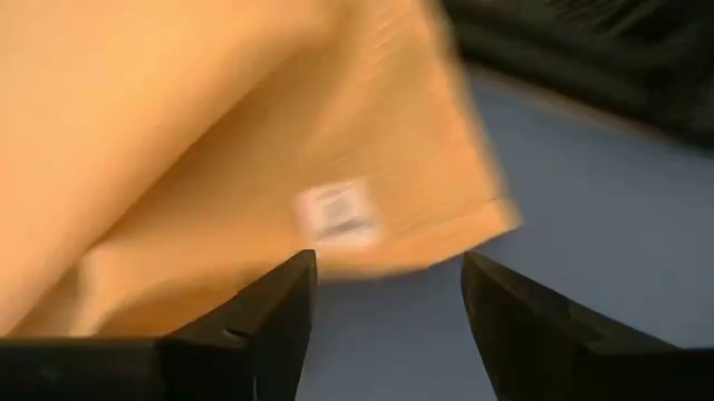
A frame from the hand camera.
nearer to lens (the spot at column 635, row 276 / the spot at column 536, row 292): the spot at column 536, row 292
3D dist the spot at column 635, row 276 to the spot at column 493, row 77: 0.10 metres
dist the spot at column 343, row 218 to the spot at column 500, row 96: 0.08 metres
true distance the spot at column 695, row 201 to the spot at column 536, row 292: 0.12 metres
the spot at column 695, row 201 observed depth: 0.14 metres
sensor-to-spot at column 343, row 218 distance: 0.14 metres
